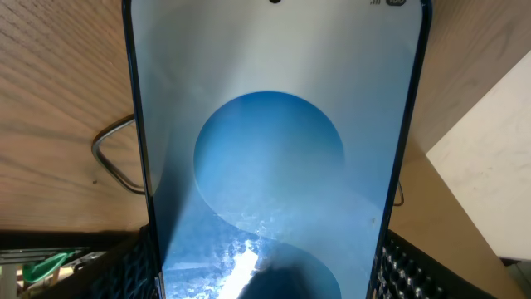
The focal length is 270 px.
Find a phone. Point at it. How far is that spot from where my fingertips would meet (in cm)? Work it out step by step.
Where the fingertips would meet: pixel (264, 245), depth ≈ 9.5 cm
Phone: pixel (275, 80), depth ≈ 7.2 cm
Forward = object depth − fingertip depth = 7.2 − 9.5 = -2.3 cm
Right of the fingertips ≈ 0.3 cm
Down from the fingertips ≈ -5.2 cm
Distance = √(forward² + right² + down²) = √((-2.3)² + 0.3² + (-5.2)²) = 5.7 cm
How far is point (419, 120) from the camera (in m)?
0.53
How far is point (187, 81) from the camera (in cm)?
7.4
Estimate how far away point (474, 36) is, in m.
0.31
